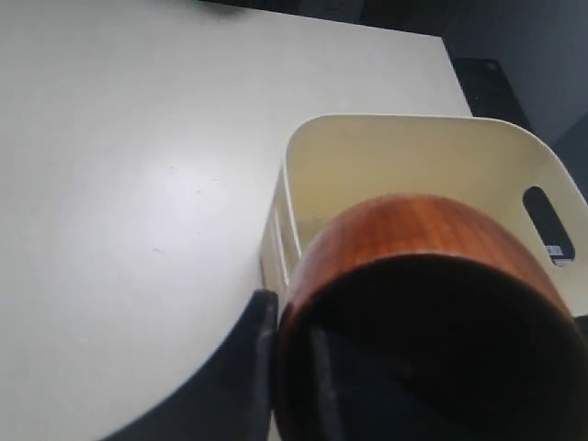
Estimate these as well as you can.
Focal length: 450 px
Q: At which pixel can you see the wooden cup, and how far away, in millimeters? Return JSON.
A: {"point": [414, 239], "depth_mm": 96}
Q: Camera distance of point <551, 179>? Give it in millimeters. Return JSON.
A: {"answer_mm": 386}
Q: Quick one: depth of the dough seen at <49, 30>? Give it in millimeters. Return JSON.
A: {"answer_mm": null}
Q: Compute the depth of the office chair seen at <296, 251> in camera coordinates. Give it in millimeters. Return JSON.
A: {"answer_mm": null}
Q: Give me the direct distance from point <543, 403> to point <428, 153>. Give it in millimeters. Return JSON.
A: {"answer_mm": 318}
